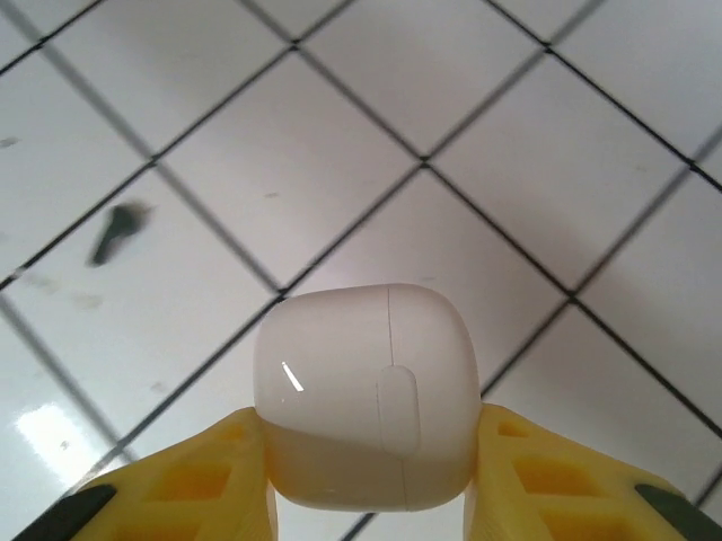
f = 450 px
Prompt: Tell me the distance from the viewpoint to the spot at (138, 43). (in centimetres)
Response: Around 24.6 cm.

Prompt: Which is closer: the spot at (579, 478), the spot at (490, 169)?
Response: The spot at (579, 478).

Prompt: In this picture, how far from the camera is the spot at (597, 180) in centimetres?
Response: Around 22.9 cm.

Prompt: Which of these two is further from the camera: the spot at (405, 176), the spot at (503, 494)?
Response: The spot at (405, 176).

